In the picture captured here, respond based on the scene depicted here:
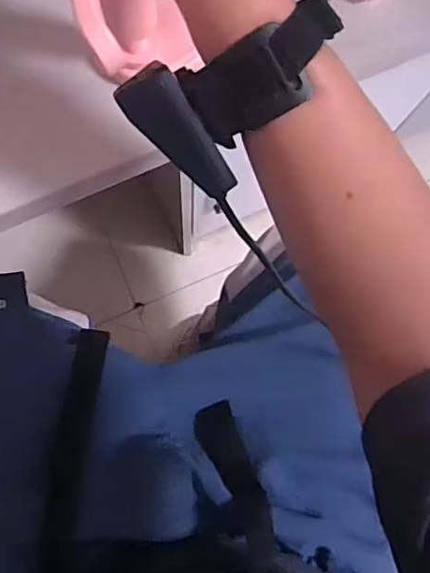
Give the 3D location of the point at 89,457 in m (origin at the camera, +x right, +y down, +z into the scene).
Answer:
(-0.121, 0.161, 0.528)

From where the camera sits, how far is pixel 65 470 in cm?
52.4

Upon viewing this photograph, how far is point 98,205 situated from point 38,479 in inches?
23.45

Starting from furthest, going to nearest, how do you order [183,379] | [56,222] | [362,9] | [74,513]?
[56,222] > [183,379] > [74,513] > [362,9]

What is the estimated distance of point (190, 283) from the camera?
44.03 inches

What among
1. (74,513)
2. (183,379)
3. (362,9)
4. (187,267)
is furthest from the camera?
(187,267)

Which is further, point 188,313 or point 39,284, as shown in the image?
point 188,313

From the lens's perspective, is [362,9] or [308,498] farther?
[308,498]

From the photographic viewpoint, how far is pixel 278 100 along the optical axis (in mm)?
218

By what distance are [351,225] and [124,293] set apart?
2.906ft

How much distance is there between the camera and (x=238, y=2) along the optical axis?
0.665ft

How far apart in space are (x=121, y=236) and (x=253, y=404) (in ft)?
1.925

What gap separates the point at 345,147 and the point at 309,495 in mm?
380

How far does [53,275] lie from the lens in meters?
1.004

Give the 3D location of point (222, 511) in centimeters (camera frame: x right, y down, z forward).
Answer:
(0.5, 19.1, 49.0)

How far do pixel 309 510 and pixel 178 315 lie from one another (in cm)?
65.5

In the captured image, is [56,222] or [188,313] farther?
[188,313]

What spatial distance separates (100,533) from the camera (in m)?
0.496

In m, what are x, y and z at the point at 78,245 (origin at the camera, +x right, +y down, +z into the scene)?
(-0.267, -0.082, 1.017)

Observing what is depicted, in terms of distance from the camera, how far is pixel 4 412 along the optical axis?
54.7 cm

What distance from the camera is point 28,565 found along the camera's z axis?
0.488 metres

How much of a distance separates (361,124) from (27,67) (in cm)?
28.2

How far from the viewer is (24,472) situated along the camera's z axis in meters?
0.523
